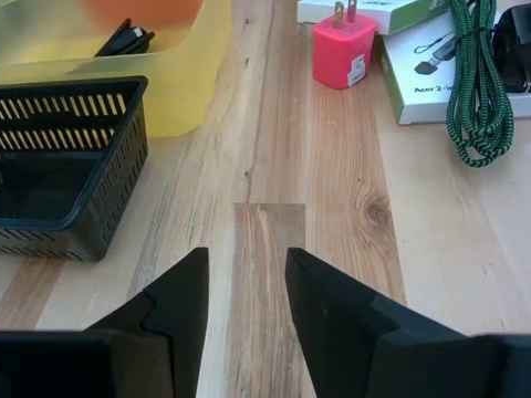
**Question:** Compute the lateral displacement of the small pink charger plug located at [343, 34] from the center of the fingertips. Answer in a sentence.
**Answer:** That's 2.9 inches right.

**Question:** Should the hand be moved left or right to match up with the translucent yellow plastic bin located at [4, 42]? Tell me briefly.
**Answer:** Going by the photo, left.

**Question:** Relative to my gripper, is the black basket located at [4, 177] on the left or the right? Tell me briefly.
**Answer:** Should be left.

